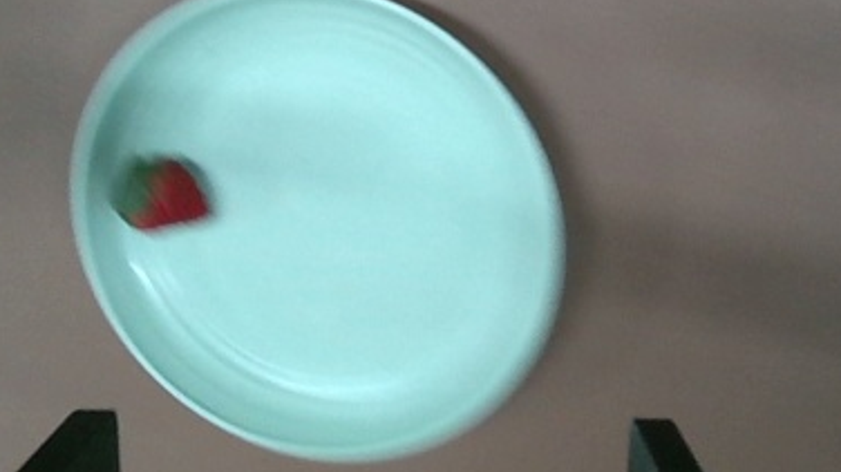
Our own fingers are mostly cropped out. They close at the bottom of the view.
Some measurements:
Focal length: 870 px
Q1. For alignment with the plate @ (361, 303), what lateral step should the arm take?
A1. 1.9 centimeters to the left

Q2. Current distance from fingertips to the red strawberry @ (162, 195)?
A2. 21.2 centimeters

Q3. Forward gap along the approach axis between gripper tips and the plate @ (361, 303)?
A3. 20.0 centimeters

